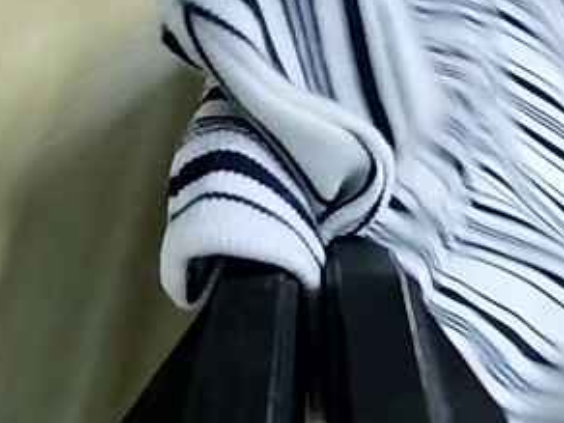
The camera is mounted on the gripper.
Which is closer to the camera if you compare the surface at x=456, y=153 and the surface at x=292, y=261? The surface at x=292, y=261.
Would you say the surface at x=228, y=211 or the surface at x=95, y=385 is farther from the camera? The surface at x=95, y=385.
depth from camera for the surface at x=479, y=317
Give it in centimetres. 13.0cm.
